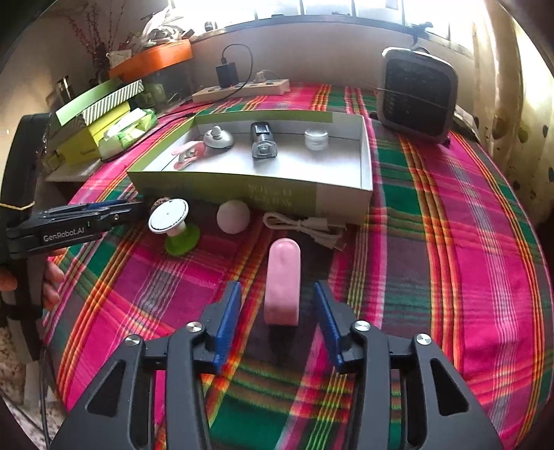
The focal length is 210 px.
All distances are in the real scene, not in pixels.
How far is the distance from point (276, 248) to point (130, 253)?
0.469ft

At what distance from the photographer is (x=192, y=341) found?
67 mm

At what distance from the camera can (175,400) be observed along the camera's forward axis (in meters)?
0.04

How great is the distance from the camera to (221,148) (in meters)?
0.26

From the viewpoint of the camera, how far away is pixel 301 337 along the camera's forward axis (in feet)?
0.37

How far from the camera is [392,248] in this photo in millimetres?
141

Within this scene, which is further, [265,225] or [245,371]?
[265,225]

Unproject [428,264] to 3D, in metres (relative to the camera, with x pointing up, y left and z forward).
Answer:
(-0.024, -0.113, 0.127)

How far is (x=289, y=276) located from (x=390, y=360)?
6.7 cm

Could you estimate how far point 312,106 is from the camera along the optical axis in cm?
33.8

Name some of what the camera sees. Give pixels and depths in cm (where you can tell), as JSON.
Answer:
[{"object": "coiled white cable", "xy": [305, 227]}, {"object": "grey fan heater", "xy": [417, 93], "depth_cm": 18.9}, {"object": "shallow white box", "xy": [365, 163]}, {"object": "white-topped green stand", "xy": [173, 222], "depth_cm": 13.7}, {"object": "pink oblong case", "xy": [283, 282], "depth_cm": 10.9}, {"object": "white ball", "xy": [234, 216], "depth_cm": 15.2}]

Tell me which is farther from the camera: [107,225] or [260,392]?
[107,225]

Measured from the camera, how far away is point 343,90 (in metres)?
0.42

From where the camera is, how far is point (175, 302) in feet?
0.43

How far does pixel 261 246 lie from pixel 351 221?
0.07 m

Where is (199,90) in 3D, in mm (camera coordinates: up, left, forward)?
(491, 265, 585)

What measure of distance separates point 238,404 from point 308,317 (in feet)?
0.22

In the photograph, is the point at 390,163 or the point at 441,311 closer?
the point at 441,311
